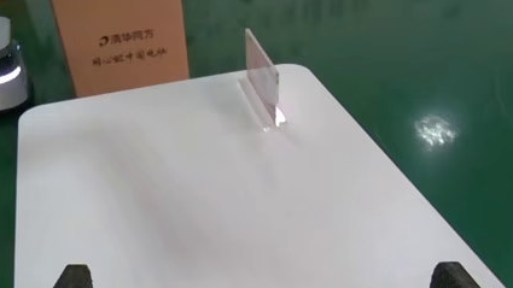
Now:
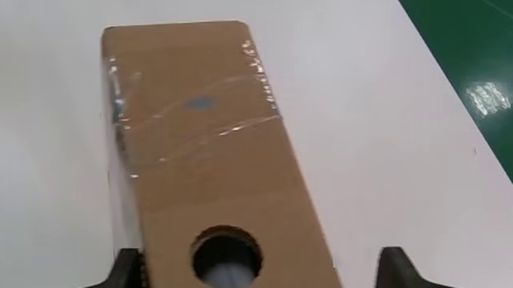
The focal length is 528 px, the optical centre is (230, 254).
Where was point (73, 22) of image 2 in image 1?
out of view
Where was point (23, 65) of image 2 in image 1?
out of view
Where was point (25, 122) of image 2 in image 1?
out of view
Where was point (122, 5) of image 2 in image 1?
out of view
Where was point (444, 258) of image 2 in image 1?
out of view
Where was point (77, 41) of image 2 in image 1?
out of view
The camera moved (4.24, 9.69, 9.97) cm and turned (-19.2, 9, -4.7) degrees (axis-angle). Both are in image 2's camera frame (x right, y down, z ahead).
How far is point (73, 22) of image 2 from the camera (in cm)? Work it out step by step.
Match in image 1: out of view, so can't triangulate
Estimated depth ≈ 51.5 cm
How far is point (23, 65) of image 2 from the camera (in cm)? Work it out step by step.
Match in image 1: out of view, so can't triangulate
Estimated depth ≈ 48.5 cm
